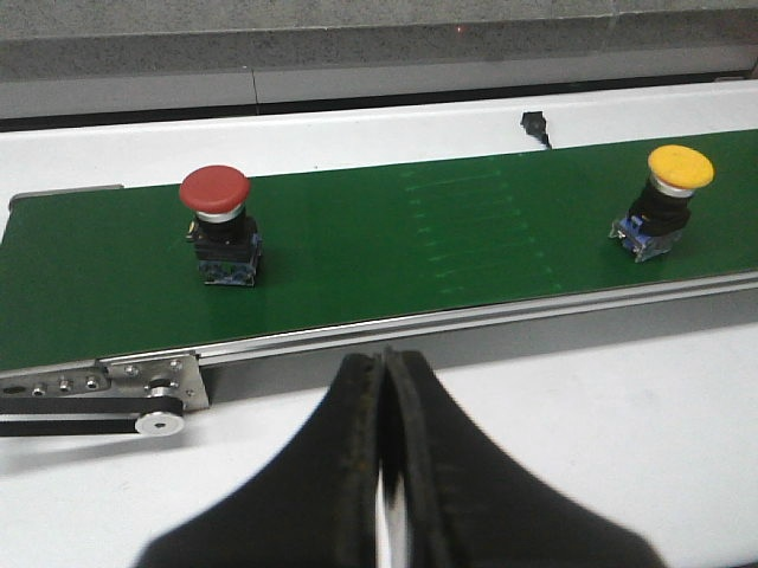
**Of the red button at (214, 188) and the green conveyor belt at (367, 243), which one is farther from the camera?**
The green conveyor belt

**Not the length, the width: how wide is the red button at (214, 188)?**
3.8 cm

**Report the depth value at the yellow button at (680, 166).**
35.9 cm

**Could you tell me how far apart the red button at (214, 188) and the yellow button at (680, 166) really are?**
27.9 cm

